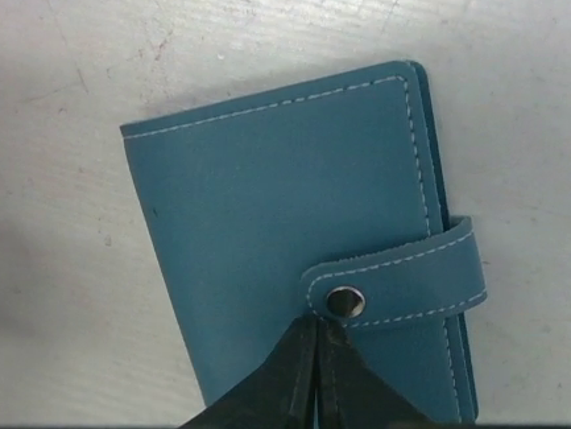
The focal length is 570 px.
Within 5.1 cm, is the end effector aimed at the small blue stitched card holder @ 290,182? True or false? true
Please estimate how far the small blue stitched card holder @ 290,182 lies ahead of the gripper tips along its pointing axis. 21 mm
